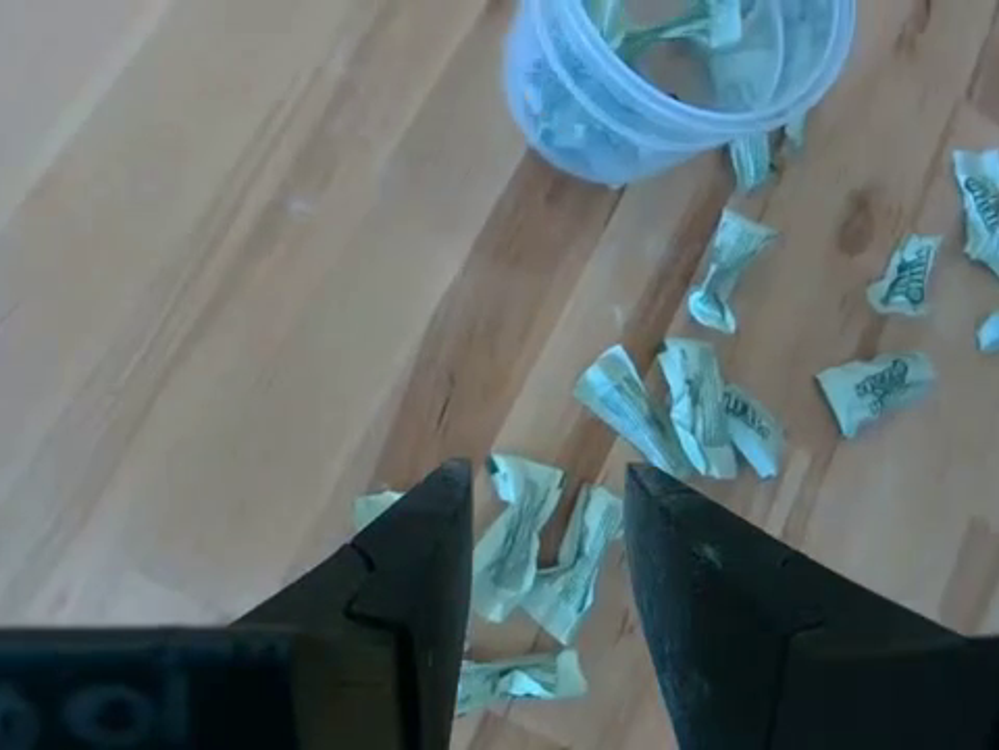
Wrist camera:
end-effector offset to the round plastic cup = 26 millimetres to the right / 60 millimetres up / 143 millimetres forward.
